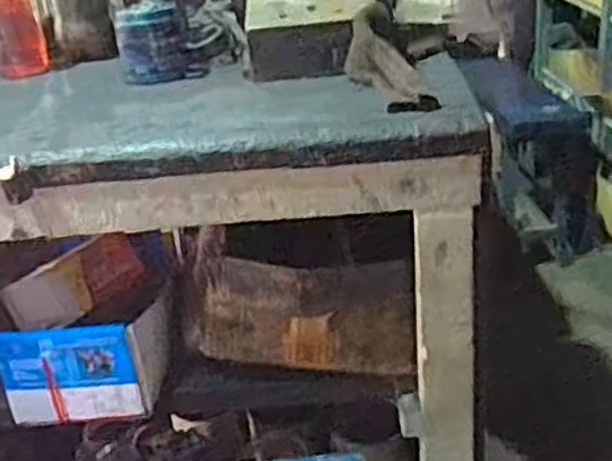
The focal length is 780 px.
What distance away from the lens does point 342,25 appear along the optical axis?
1.037 m

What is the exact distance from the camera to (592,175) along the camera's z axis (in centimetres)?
215.8

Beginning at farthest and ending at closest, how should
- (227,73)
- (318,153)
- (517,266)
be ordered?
1. (517,266)
2. (227,73)
3. (318,153)

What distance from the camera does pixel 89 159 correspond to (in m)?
0.867

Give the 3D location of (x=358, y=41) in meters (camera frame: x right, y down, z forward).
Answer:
(0.067, -0.244, 1.005)

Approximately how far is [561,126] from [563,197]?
0.215 meters

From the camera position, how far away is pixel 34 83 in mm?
1168

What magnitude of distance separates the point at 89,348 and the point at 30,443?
0.372 metres

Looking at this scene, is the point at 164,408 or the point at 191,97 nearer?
the point at 191,97

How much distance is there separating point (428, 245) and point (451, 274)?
0.051 meters

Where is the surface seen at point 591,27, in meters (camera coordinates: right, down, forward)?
(0.908, -0.646, 2.434)

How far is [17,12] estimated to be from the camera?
3.921ft

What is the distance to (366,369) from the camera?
1094 mm

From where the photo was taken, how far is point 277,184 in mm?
900

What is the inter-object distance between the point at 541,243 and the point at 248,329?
148.5cm

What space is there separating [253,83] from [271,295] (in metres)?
0.291

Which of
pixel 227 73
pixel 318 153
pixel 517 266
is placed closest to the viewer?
pixel 318 153

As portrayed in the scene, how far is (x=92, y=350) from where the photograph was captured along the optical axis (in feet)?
3.372

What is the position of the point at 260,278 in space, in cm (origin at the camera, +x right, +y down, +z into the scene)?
(-5.6, 5.9, 98.2)

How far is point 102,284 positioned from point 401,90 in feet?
1.664

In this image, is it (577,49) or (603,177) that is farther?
(577,49)

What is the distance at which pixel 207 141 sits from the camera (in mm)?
865
